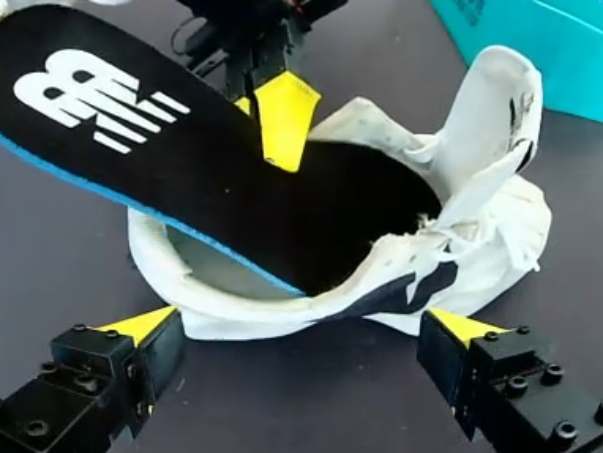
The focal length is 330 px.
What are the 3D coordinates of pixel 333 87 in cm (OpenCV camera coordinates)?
(3.4, -14.2, 32.0)

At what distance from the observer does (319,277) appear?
0.489 feet

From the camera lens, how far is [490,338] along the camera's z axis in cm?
7.3

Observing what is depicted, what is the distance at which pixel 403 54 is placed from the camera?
0.354 m

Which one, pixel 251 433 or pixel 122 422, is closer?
pixel 122 422

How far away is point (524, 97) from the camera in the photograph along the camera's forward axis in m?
0.102

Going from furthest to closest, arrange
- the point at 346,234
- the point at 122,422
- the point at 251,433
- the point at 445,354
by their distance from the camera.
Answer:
1. the point at 251,433
2. the point at 346,234
3. the point at 445,354
4. the point at 122,422

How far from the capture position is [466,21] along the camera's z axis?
333 mm

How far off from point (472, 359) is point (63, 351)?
0.339ft

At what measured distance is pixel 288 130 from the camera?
0.139 m

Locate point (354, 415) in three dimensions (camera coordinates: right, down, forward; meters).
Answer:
(0.034, 0.127, 0.194)

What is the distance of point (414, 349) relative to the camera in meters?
0.214

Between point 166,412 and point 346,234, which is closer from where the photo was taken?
point 346,234

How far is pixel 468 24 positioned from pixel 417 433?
1.468 ft

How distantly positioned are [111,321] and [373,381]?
19.1 cm

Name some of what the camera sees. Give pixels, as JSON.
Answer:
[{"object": "shoe", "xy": [472, 213]}]

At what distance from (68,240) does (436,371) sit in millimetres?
283

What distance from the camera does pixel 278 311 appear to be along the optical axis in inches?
5.73
